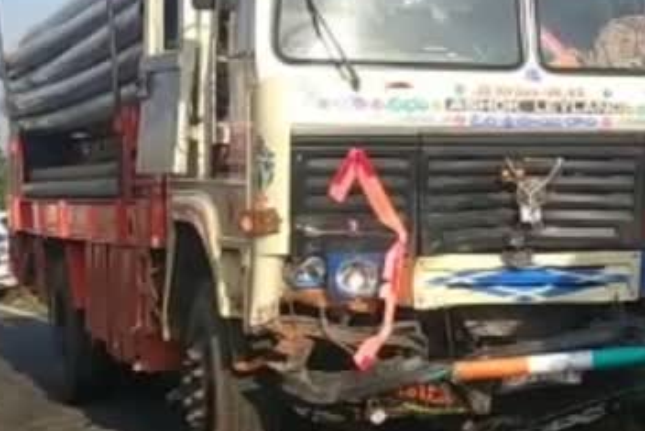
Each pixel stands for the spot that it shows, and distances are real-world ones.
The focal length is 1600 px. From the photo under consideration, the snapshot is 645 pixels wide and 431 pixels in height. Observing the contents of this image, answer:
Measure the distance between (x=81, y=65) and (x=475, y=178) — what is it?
484 centimetres

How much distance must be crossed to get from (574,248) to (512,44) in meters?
0.98

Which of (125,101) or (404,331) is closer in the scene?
(404,331)

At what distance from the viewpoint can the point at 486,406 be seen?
23.5 ft

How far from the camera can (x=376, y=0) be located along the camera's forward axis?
7.24m

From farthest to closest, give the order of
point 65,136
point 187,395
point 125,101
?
point 65,136, point 125,101, point 187,395

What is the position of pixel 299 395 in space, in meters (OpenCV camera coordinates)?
(-0.10, 0.78, 7.02)

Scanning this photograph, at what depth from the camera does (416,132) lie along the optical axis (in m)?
7.09

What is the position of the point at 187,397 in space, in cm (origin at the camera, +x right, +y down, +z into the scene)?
(-68, 93, 830)

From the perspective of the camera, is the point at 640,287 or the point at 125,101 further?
the point at 125,101

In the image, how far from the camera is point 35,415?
1176 centimetres

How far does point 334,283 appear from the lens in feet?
23.0

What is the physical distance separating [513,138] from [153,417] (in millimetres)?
4909

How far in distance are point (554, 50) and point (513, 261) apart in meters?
1.02

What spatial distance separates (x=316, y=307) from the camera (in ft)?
23.2

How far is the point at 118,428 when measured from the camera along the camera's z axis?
1091cm

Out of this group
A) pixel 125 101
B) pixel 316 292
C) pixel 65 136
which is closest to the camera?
pixel 316 292

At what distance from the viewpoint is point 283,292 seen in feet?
23.2

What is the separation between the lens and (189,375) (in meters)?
8.28

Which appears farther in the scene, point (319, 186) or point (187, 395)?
point (187, 395)

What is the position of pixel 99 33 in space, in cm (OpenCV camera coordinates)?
(-147, -120, 1078)

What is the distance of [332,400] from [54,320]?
619 centimetres

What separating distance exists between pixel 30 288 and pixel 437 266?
7299mm
